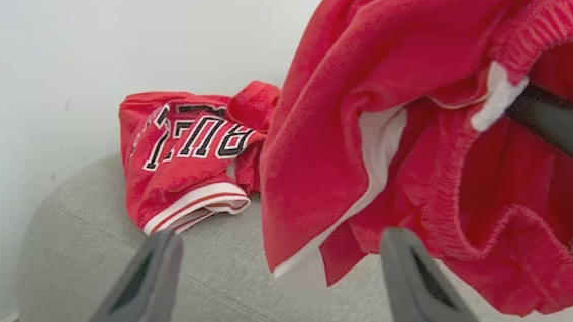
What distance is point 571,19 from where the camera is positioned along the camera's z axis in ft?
0.546

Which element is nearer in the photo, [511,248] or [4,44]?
[511,248]

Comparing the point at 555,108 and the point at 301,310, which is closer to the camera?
the point at 555,108

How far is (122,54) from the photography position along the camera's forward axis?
2.277 ft

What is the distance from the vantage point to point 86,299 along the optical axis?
0.448 m

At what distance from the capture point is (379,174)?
8.41 inches

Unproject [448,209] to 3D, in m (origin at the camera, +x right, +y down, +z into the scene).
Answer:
(0.062, 0.019, 0.191)

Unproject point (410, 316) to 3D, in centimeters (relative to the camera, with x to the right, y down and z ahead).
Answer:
(2.1, 2.6, 8.2)

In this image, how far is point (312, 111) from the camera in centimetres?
19.8

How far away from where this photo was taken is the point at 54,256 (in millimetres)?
470

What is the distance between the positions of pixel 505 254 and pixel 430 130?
6.3 centimetres

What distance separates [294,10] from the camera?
1.097 m

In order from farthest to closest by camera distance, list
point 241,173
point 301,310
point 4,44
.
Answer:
1. point 4,44
2. point 241,173
3. point 301,310

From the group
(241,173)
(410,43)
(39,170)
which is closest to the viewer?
(410,43)

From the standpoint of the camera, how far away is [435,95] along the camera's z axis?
19.3cm

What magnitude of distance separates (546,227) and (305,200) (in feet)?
0.322

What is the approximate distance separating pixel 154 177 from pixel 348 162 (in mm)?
273

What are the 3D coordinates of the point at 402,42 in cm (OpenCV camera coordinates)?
(4.2, -4.2, 18.3)

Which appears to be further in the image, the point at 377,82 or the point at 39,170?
the point at 39,170

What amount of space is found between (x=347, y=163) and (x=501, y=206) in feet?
0.224

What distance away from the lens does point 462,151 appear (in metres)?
0.187

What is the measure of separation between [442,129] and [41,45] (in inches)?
20.89
